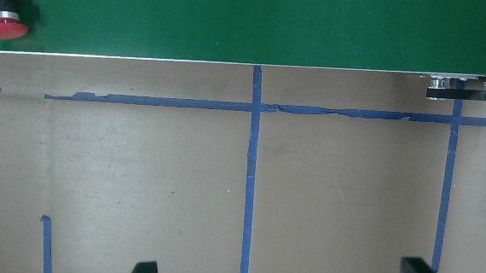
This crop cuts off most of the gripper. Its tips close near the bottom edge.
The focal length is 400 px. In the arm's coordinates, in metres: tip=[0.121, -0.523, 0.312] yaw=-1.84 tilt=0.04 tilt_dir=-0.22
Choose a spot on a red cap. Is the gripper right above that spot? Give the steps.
Red cap: pixel (0, 28)
Going straight down, the gripper lands at: (258, 154)
Offset right in the image ~ -0.241 m
Offset up in the image ~ 0.138 m
Image right, in the arm's axes = (cos(yaw), sin(yaw)) = (cos(-1.84), sin(-1.84)) = (-0.266, -0.964)
Image up, in the arm's axes = (-sin(yaw), cos(yaw)) = (0.964, -0.266)
Move = offset right * image right + offset up * image up = -0.241 * (-0.266, -0.964) + 0.138 * (0.964, -0.266) = (0.197, 0.196) m
Goal = tip + move = (0.121, -0.523) + (0.197, 0.196) = (0.318, -0.327) m
Length of the move = sqrt(0.197**2 + 0.196**2) = 0.278 m
Lined up (within 0.02 m)? 0.278 >= 0.02, so no
